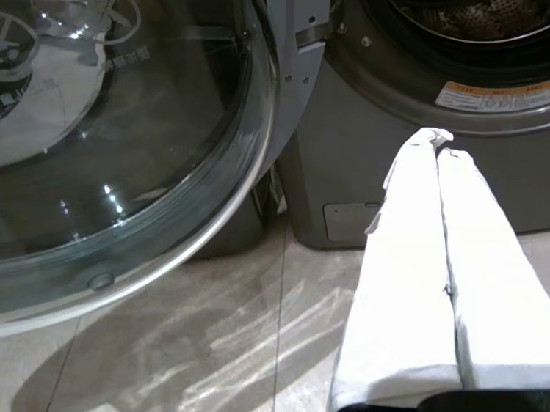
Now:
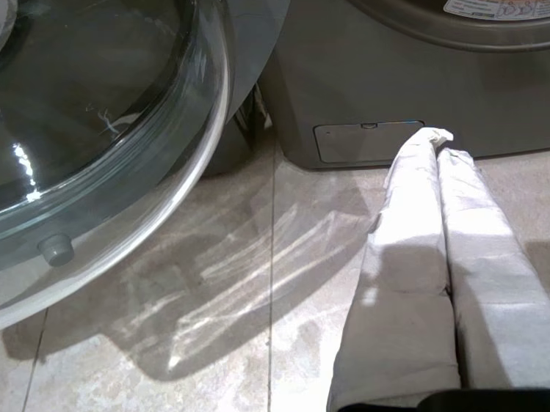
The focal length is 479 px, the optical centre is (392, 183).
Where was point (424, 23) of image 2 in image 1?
[420, 113]
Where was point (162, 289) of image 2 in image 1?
[172, 360]
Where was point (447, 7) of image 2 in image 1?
[438, 101]
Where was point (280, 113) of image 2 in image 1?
[294, 194]
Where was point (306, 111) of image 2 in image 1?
[318, 190]
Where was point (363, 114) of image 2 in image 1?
[367, 193]
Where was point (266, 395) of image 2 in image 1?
out of view
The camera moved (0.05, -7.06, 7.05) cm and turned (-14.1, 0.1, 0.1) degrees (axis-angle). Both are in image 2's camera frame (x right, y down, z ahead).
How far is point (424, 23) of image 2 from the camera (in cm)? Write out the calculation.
Match in image 1: (420, 113)
Lens distortion: small
Without the rotation = (420, 113) rotated by (14.1, -0.1, -0.1) degrees = (421, -15)
Parallax in y = -15 - 23 = -38 px
Pixels from centre = -15 - 183 = -198 px
Depth = (focal length * move down - pixels from centre * move ahead) / parallax = (479 * (-7.06) - (-198) * 7.05) / (-38) = (-3381.74 - (-1395.9)) / (-38) = -1985.84 / (-38) = 52.3 cm
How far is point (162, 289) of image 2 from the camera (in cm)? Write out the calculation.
Match in image 1: (172, 360)
Lens distortion: small
Without the rotation = (172, 360) rotated by (14.1, -0.1, -0.1) degrees = (184, 235)
Parallax in y = 235 - 289 = -54 px
Pixels from centre = 235 - 183 = 52 px
Depth = (focal length * move down - pixels from centre * move ahead) / parallax = (479 * (-7.06) - 52 * 7.05) / (-54) = (-3381.74 - 366.6) / (-54) = -3748.34 / (-54) = 69.4 cm
